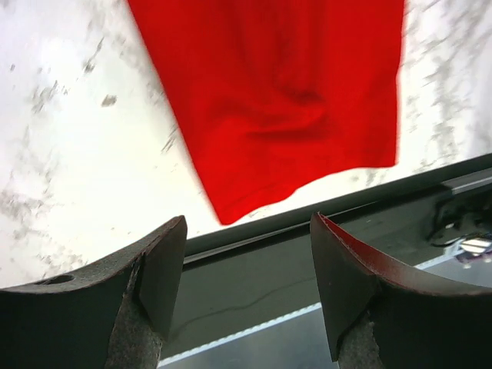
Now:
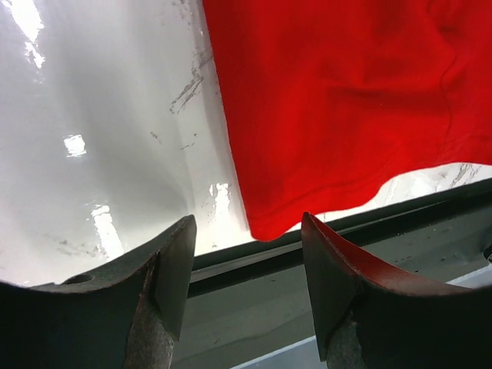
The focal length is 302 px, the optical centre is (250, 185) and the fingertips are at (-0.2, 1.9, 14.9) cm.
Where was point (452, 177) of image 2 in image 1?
[364, 180]
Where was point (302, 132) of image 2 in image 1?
[236, 158]
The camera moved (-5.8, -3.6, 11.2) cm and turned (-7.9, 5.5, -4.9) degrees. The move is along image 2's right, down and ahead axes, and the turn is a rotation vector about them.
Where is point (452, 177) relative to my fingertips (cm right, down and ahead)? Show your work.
In image 1: (364, 180)
Lens distortion: small
Without the rotation = (364, 180) rotated by (7.9, -5.5, 4.9) degrees = (335, 147)
Shift in x = 335 - 452 = -117 px
Pixels from centre = 335 - 250 = 85 px
Depth = (focal length · move right - pixels from centre · move ahead) / shift = (302 · (-5.8) - 85 · 11.2) / (-117) = (-1751.6 - 952) / (-117) = -2703.6 / (-117) = 23.1 cm
Right of the camera ≈ 15.7 cm
Down from the camera ≈ -0.6 cm
Offset = (right, down, depth) - fingertips = (15.7, -0.6, 23.1) - (-0.2, 1.9, 14.9) = (15.9, -2.5, 8.2) cm
Would the fingertips close on that exact spot? no
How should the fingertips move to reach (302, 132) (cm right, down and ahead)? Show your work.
In image 1: (236, 158)
Lens distortion: small
Without the rotation = (236, 158) rotated by (7.9, -5.5, 4.9) degrees = (210, 112)
Shift in x = 210 - 302 = -92 px
Pixels from centre = 210 - 250 = -40 px
Depth = (focal length · move right - pixels from centre · move ahead) / shift = (302 · (-5.8) - (-40) · 11.2) / (-92) = (-1751.6 - (-448)) / (-92) = -1303.6 / (-92) = 14.2 cm
Right of the camera = (x - centre x) · depth / focal length = (302 - 250) · 14.2 / 302 = 2.4 cm
Down from the camera = (y - centre y) · depth / focal length = (132 - 185) · 14.2 / 302 = -2.5 cm
Offset = (right, down, depth) - fingertips = (2.4, -2.5, 14.2) - (-0.2, 1.9, 14.9) = (2.6, -4.4, -0.7) cm
Would the fingertips close on that exact spot? no
